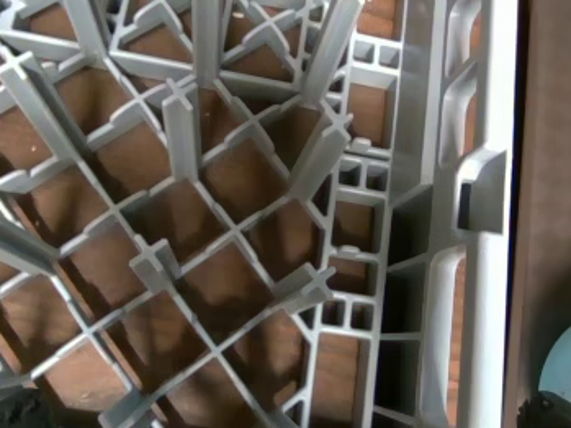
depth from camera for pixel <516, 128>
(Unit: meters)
0.294 m, roughly.

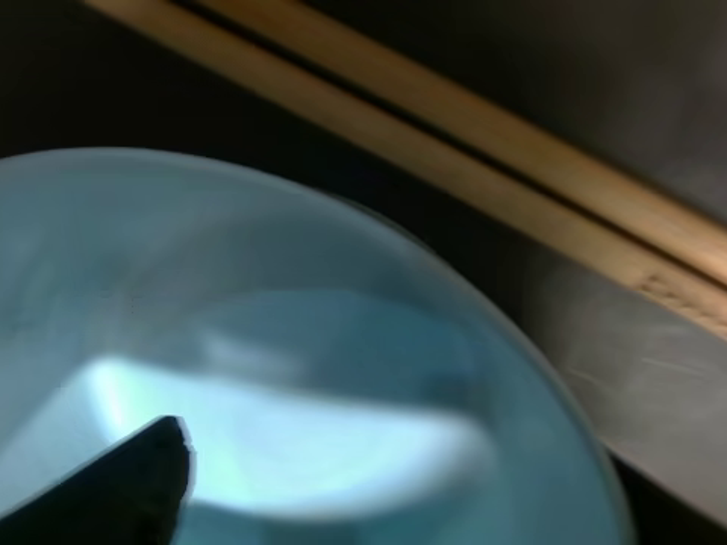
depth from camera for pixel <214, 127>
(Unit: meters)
0.096 m, roughly.

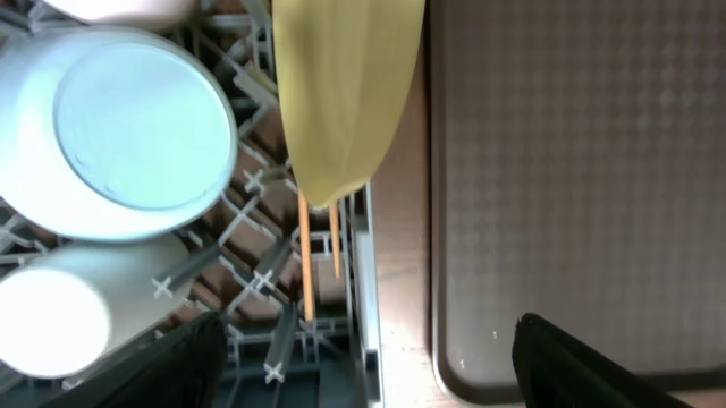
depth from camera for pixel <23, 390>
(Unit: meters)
0.263 m, roughly.

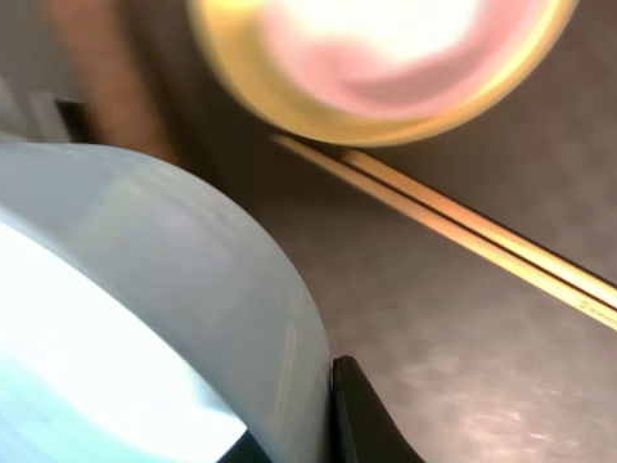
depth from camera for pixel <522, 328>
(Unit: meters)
0.192 m, roughly.

